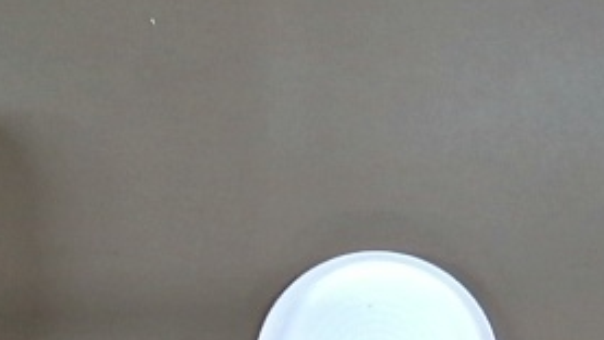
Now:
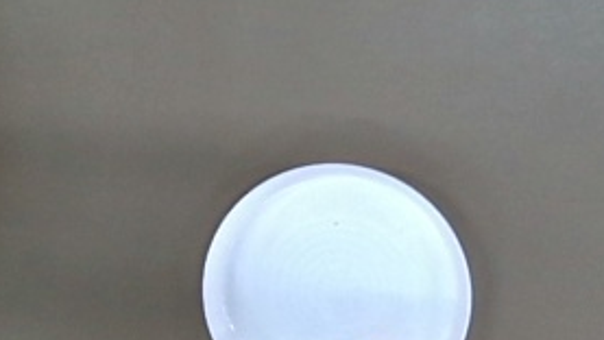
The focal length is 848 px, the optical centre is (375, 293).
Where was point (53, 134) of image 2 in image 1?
[109, 250]
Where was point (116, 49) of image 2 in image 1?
[163, 171]
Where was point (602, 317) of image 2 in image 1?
out of view
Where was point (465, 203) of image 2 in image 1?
[483, 277]
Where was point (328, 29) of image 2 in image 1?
[349, 137]
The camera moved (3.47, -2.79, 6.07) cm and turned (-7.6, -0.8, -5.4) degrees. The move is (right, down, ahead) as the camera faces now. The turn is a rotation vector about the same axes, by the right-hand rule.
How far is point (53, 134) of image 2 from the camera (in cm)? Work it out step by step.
In image 1: (109, 250)
Lens distortion: small
Without the rotation = (109, 250) rotated by (7.6, 0.8, 5.4) degrees = (128, 112)
Parallax in x = 128 - 53 = 75 px
Pixels from centre = 128 - 375 = -247 px
Depth = (focal length × move right - pixels from centre × move ahead) / parallax = (848 × 3.47 - (-247) × 6.07) / 75 = (2942.56 - (-1499.29)) / 75 = 4441.85 / 75 = 59.2 cm
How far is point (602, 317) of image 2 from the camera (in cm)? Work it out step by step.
In image 1: out of view, so can't triangulate
Depth by eye ≈ 58.1 cm
